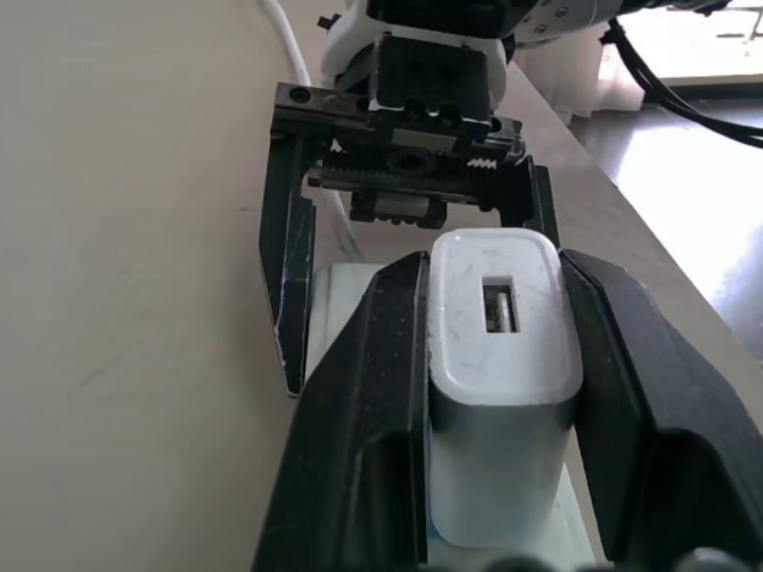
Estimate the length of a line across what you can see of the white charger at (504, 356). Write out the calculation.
Physical size ≈ 5.6 cm
Edges: (504, 229), (506, 546)
Apparent size = sqrt((506 - 504)^2 + (546 - 229)^2) = 317 px
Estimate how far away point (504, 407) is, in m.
0.075
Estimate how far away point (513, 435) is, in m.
0.079
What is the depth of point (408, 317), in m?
0.078
